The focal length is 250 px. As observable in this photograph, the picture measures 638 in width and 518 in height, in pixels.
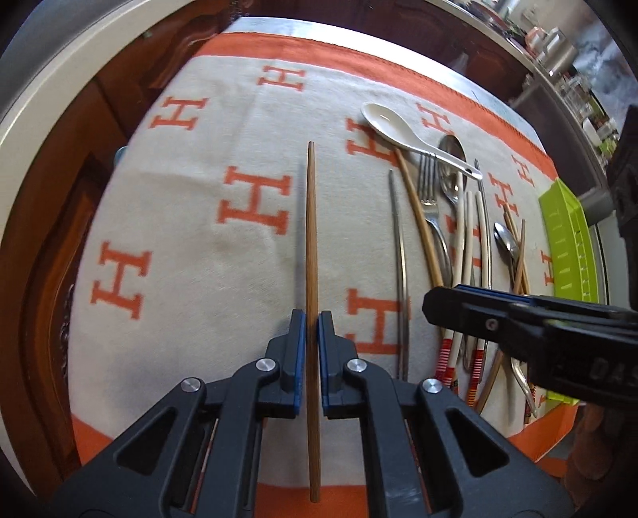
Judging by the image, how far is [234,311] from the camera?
0.436 feet

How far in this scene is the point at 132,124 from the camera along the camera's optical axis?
21.1 cm

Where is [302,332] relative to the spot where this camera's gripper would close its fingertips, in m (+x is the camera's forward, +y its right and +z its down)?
(-0.028, -0.004, 0.001)

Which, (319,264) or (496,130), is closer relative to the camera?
(319,264)

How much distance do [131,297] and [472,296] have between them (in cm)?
18.8

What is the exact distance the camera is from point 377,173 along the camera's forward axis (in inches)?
7.09

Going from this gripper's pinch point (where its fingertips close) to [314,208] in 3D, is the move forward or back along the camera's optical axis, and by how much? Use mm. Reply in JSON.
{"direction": "forward", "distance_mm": 24}

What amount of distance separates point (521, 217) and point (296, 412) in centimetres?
30.5

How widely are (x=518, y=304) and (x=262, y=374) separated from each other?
9.9 cm

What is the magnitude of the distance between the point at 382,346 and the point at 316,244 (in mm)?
76

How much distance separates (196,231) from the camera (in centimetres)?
14.2

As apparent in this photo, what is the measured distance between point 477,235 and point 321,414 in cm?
19.2

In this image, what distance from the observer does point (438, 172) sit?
0.19 metres

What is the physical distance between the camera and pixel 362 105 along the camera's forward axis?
193 mm

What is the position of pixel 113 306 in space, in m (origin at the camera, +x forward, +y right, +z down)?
(0.117, -0.129, 0.037)

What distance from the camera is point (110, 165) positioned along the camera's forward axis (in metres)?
0.19

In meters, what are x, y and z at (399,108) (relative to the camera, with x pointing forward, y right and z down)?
(0.216, 0.092, -0.150)

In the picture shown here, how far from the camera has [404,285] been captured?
155 mm

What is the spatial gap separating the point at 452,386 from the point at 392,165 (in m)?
0.18

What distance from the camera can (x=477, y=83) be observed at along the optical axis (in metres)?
0.69

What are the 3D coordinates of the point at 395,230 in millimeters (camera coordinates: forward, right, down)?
(167, 59, -14)

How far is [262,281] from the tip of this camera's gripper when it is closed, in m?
0.04

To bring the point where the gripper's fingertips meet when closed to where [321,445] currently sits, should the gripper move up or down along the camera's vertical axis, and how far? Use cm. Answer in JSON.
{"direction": "down", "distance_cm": 8.5}

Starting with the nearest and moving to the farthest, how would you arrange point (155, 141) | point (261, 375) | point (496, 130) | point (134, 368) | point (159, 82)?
point (261, 375) → point (134, 368) → point (155, 141) → point (159, 82) → point (496, 130)

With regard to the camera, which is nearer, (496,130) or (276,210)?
(276,210)

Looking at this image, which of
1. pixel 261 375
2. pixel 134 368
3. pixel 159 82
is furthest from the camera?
pixel 159 82

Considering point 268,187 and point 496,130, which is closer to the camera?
point 268,187
